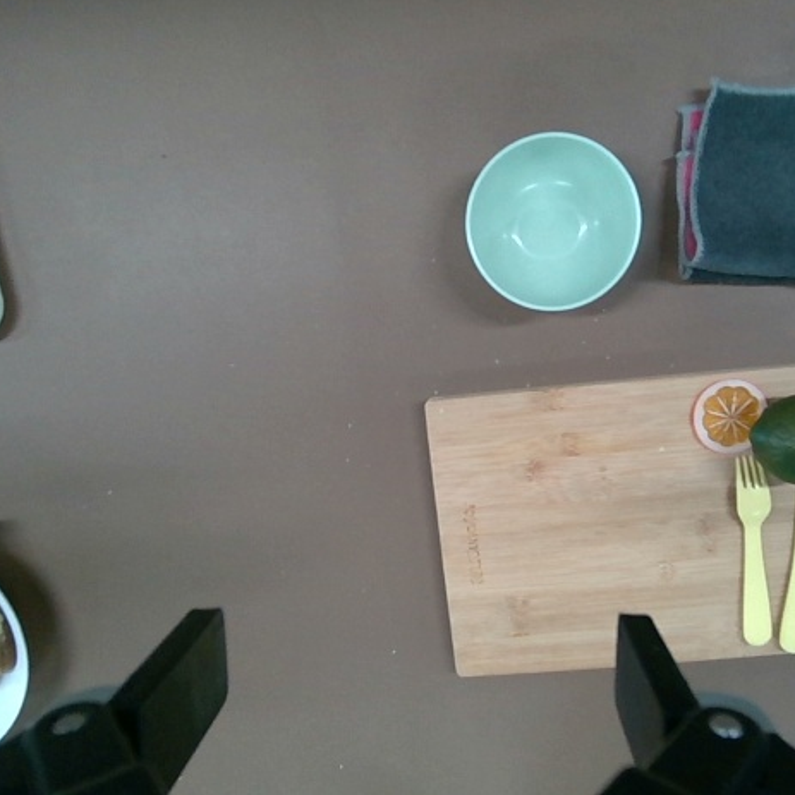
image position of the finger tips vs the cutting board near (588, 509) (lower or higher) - Lower
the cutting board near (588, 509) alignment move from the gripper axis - Right: 4 inches and down: 3 inches
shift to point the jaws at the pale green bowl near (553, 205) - Right: 3 inches and up: 6 inches
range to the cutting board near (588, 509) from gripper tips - 15 inches
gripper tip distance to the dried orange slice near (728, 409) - 16 inches
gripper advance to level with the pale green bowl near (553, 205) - 14 inches
